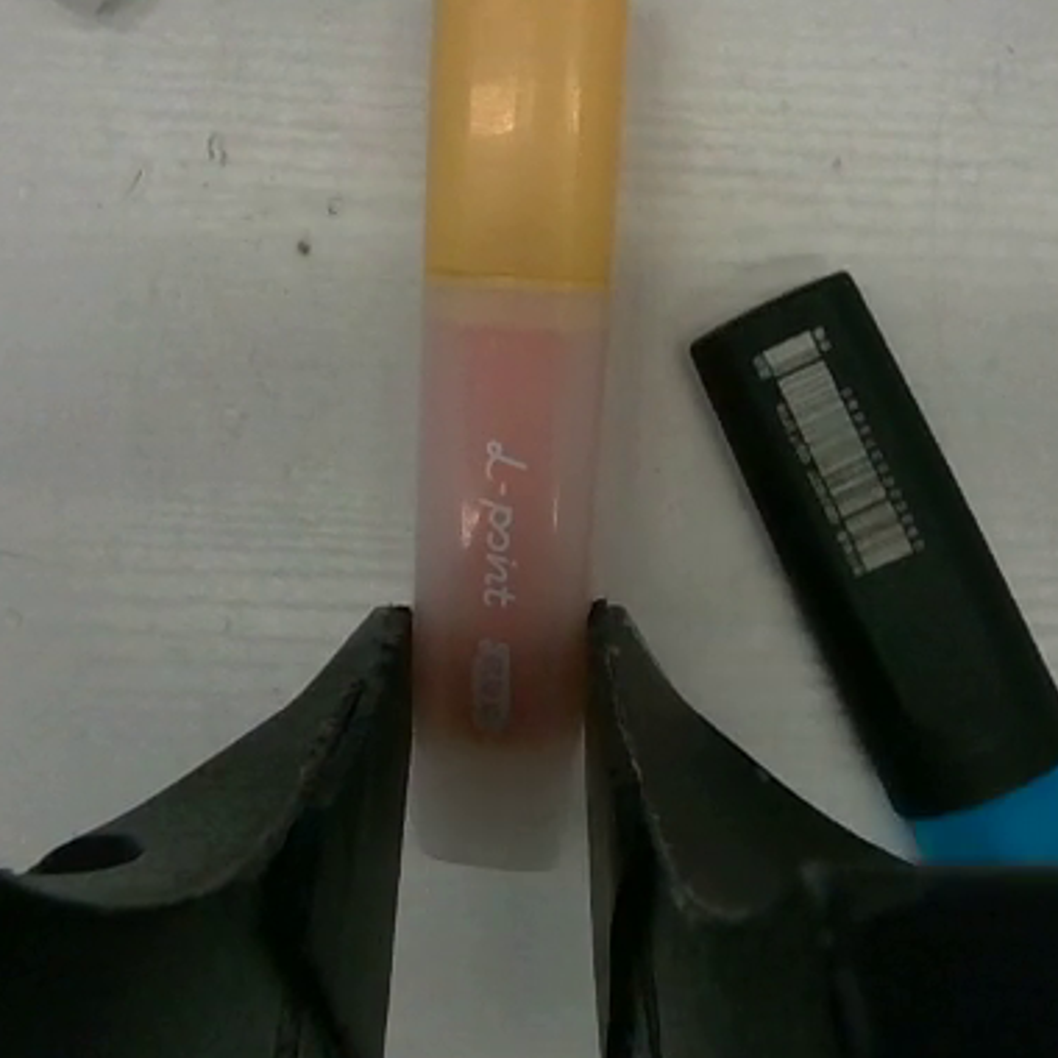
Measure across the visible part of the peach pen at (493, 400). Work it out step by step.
Real size: about 2.2 cm
Edge pixels: (425, 397), (600, 405)
Apparent size = sqrt((600 - 425)^2 + (405 - 397)^2) = 175 px
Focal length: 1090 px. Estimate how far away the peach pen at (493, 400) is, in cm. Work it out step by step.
Depth = focal length * real size / apparent size = 1090 * 2.2 / 175 = 13.7 cm
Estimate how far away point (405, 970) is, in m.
0.170
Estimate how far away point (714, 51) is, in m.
0.149
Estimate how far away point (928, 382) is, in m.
0.153
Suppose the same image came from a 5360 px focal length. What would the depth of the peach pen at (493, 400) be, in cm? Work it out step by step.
Depth = focal length * real size / apparent size = 5360 * 2.2 / 175 = 67.4 cm
